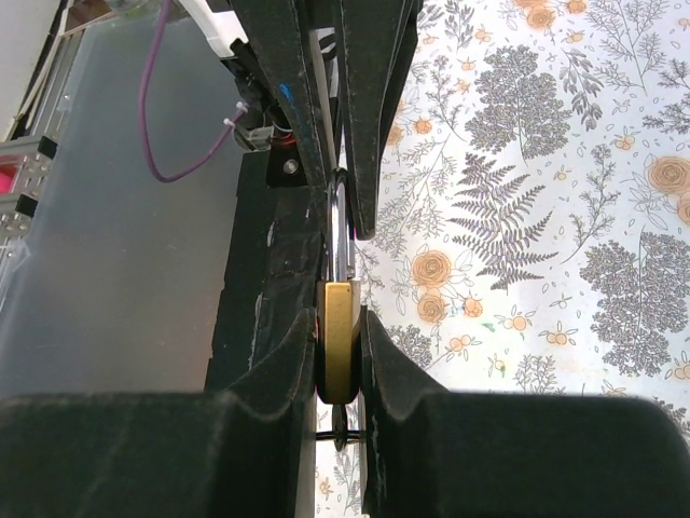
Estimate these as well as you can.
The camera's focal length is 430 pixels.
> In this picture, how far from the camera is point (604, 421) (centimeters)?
approximately 3.3 centimeters
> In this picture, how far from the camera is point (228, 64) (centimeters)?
approximately 44.2 centimeters
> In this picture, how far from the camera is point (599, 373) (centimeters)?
approximately 35.6 centimeters
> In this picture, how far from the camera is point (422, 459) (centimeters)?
approximately 4.3 centimeters
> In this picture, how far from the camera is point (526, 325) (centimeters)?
approximately 38.7 centimeters
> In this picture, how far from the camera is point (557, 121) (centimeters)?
approximately 44.2 centimeters
